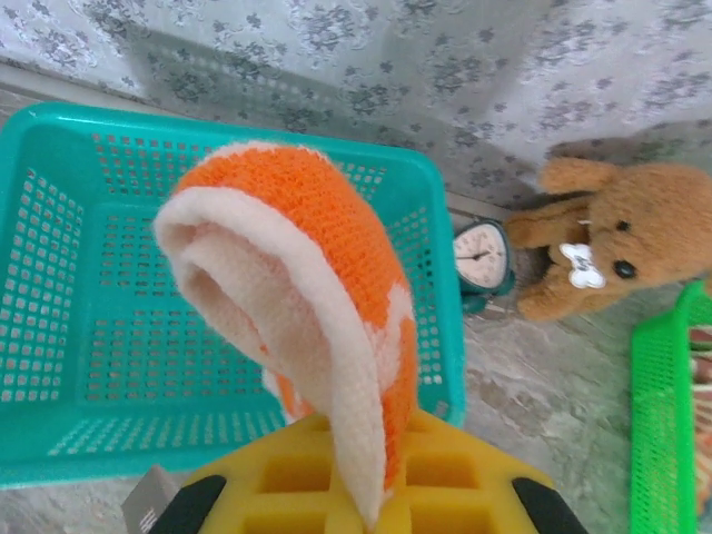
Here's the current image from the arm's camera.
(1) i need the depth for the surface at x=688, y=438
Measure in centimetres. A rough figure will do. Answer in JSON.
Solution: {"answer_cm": 43}
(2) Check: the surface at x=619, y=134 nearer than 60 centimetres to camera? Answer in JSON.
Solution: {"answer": true}
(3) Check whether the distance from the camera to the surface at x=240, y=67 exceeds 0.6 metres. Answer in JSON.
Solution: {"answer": false}
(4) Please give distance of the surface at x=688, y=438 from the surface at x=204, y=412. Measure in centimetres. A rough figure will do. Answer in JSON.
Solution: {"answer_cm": 47}
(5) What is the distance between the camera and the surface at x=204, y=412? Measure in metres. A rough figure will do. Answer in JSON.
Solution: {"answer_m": 0.38}
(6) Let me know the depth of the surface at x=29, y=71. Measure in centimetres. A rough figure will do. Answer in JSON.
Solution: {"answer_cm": 43}
